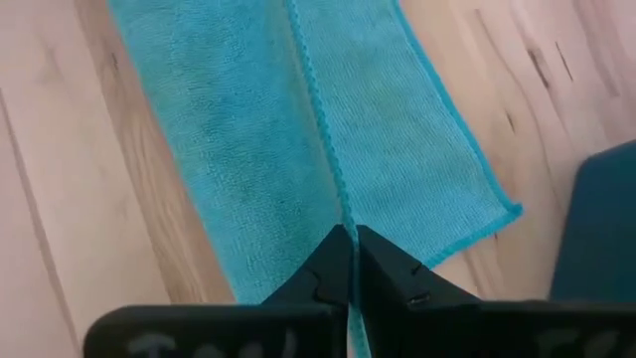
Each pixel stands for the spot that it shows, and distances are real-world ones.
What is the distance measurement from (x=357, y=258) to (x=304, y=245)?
0.257 ft

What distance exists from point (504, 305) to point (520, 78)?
217 millimetres

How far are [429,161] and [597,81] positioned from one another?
14.0 centimetres

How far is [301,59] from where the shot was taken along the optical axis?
0.587 ft

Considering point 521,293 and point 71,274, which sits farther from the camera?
point 521,293

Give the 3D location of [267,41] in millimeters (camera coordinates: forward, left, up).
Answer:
(179, 29, 77)

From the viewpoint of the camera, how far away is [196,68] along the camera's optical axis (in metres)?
0.171

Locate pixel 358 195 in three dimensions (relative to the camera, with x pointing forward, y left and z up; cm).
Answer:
(17.5, -2.1, -0.8)

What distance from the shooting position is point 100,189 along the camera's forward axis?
0.159m

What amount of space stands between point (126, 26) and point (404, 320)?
0.194 m

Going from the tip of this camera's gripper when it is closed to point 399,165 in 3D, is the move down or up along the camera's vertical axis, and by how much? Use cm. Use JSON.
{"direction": "up", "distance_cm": 2.7}

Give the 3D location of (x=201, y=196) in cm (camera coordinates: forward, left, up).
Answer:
(16.4, 6.0, -0.8)

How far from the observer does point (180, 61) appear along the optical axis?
171 millimetres

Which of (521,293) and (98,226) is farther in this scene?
(521,293)

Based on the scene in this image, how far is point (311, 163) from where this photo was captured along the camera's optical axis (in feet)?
0.563

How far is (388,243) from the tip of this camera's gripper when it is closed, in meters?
0.022

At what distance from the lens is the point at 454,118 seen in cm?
19.0

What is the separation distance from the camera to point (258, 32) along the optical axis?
0.586ft

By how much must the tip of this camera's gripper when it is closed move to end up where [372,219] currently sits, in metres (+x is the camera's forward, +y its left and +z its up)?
(0.065, -0.018, -0.003)

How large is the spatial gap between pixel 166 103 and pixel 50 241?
0.086 m

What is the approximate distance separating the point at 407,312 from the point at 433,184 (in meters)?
0.135

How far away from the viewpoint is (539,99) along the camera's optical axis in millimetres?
205

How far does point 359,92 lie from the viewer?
0.184m

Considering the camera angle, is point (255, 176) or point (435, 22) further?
point (435, 22)

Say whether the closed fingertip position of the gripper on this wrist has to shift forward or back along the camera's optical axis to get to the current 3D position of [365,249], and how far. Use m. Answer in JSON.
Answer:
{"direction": "back", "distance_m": 0.023}
